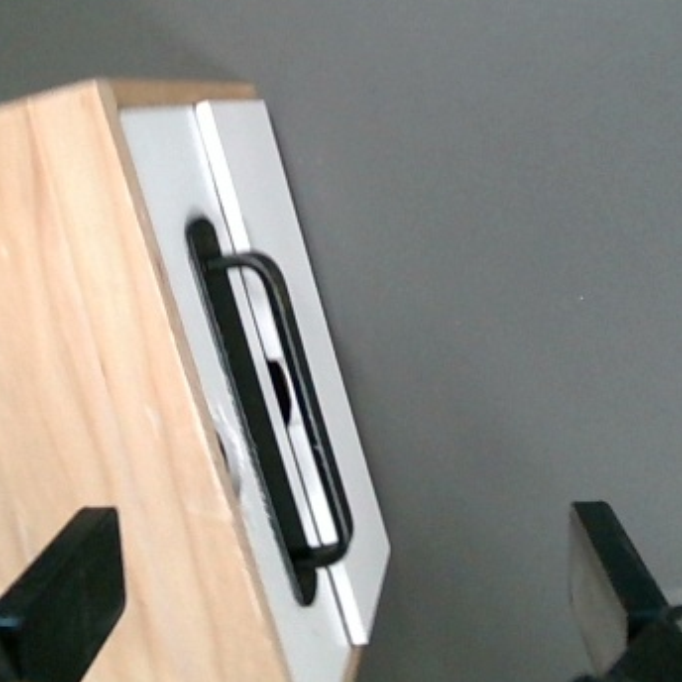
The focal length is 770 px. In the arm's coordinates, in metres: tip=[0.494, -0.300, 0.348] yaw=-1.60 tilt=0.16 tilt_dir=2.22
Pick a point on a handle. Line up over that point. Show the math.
Handle: at (320, 431)
Spot straight below the gripper: (447, 257)
Offset right in the image ≈ -0.053 m
Offset up in the image ≈ -0.058 m
Image right, in the arm's axes = (cos(yaw), sin(yaw)) = (cos(-1.60), sin(-1.60)) = (-0.029, -1.000)
Image up, in the arm's axes = (-sin(yaw), cos(yaw)) = (1.000, -0.029)
Move = offset right * image right + offset up * image up = -0.053 * (-0.029, -1.000) + (-0.058) * (1.000, -0.029) = (-0.056, 0.055) m
Goal = tip + move = (0.494, -0.300) + (-0.056, 0.055) = (0.438, -0.245) m
Distance to move = sqrt((-0.056)^2 + 0.055^2) = 0.078 m
Lined up before moving (within 0.02 m)? 0.078 >= 0.02, so no
